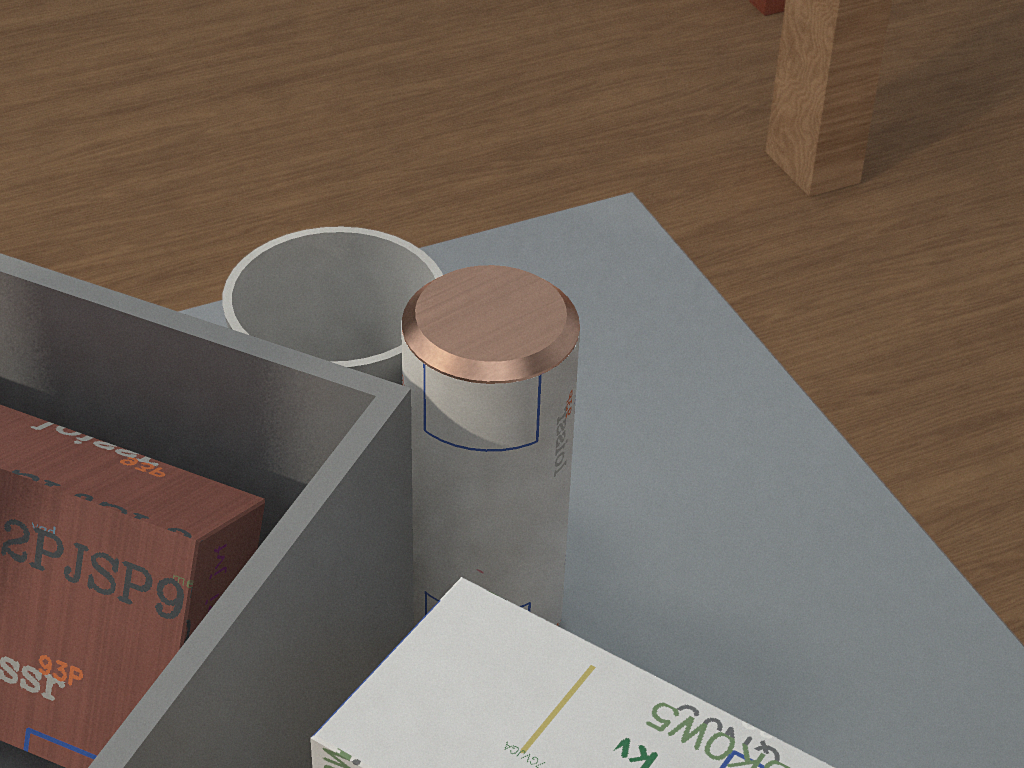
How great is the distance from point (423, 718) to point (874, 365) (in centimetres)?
142.1

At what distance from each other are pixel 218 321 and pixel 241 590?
0.285 m

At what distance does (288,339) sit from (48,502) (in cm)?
12.4

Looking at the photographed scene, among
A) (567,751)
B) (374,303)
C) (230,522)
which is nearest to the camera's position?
(567,751)

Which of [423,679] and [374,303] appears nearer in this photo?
[423,679]

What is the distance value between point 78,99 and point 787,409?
1.508 metres

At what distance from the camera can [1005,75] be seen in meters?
2.190

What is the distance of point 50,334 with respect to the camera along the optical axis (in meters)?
0.617

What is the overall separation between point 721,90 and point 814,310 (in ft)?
1.264

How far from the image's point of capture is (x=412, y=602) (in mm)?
633

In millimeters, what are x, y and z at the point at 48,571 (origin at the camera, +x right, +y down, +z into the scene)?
(-137, 55, 575)

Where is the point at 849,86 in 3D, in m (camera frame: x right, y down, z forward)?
(0.333, -0.294, 1.926)

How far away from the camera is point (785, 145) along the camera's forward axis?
2.016 metres

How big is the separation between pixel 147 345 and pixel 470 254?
9.49 inches

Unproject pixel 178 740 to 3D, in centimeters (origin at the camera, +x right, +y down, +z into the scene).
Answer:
(-8.4, 9.0, 49.2)

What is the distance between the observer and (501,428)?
572 mm

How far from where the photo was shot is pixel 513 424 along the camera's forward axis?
22.54 inches

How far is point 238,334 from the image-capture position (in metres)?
0.588

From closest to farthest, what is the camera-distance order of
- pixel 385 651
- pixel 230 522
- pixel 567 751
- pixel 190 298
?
pixel 567 751 < pixel 230 522 < pixel 385 651 < pixel 190 298

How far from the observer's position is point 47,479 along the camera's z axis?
571 millimetres

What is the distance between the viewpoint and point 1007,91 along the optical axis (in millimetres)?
2165

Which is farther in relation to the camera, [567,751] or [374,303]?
[374,303]

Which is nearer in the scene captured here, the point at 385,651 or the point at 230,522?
the point at 230,522
